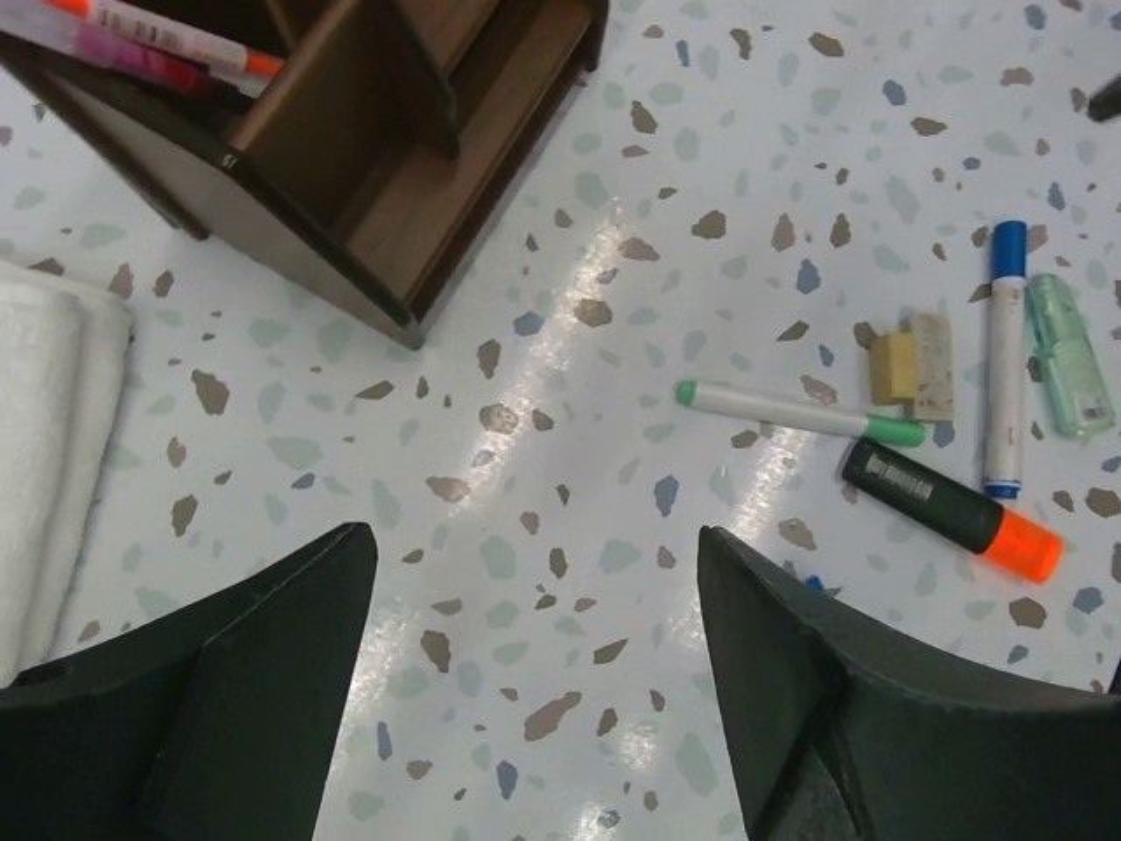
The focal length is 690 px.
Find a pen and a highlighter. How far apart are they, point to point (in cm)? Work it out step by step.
Pen: at (1009, 235), depth ≈ 34.8 cm
Highlighter: at (951, 508), depth ≈ 32.1 cm
Gap across the image ≈ 14.5 cm
Depth gap = 34.8 - 32.1 = 2.7 cm
Total distance = sqrt(gap across the image^2 + depth gap^2) = sqrt(14.5^2 + 2.7^2) = 14.7 cm
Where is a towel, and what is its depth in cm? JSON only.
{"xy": [76, 428], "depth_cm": 29.6}
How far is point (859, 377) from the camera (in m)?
0.345
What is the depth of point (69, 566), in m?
0.300
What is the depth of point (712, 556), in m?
0.136
